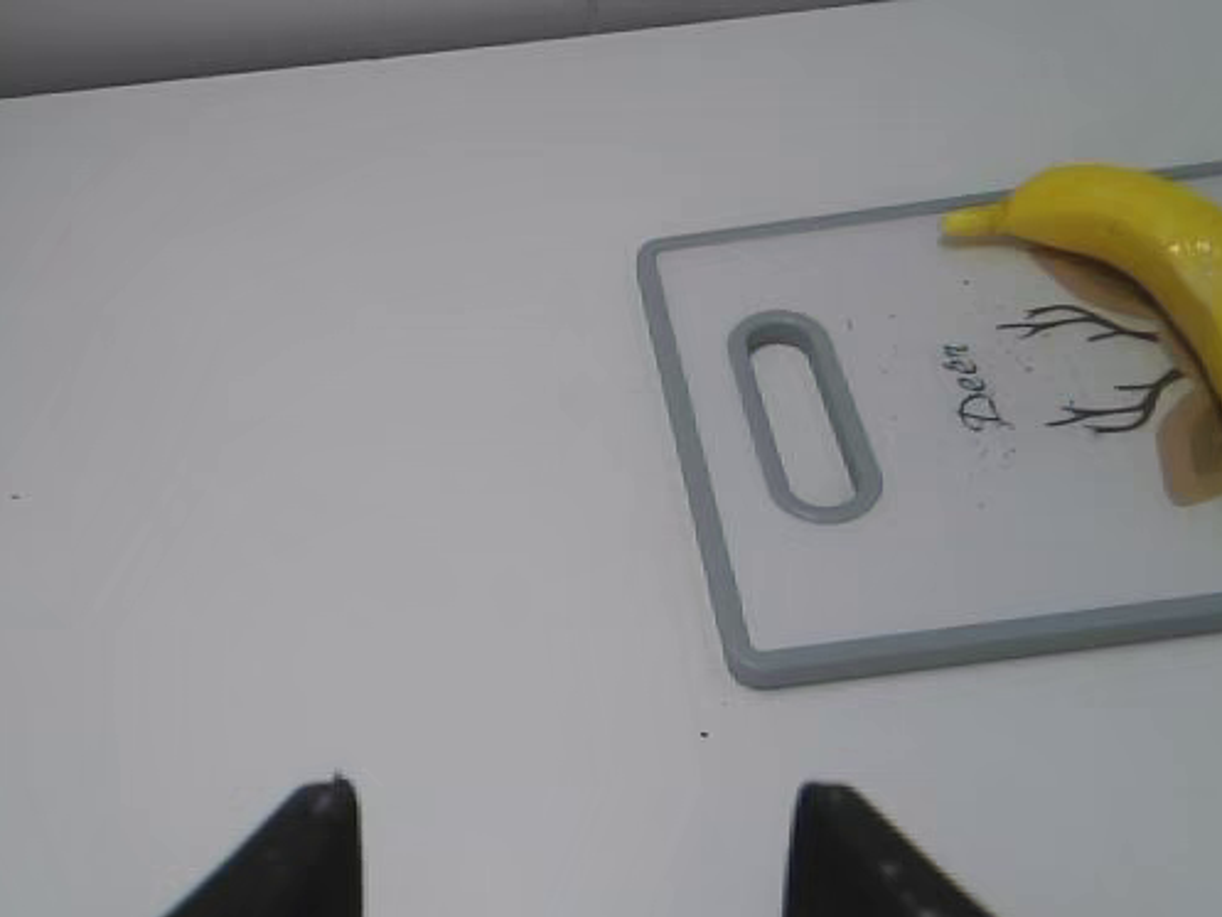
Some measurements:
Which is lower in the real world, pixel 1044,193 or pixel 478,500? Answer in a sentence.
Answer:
Of pixel 1044,193 and pixel 478,500, pixel 478,500 is lower.
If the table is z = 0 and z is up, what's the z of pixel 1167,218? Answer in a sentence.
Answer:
Relative to the table, the height of pixel 1167,218 is 3.6 cm.
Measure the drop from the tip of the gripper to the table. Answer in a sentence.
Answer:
The tool tip's height over the table is 22.3 cm.
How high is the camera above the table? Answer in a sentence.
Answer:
The lens's height over the table is 33.6 cm.
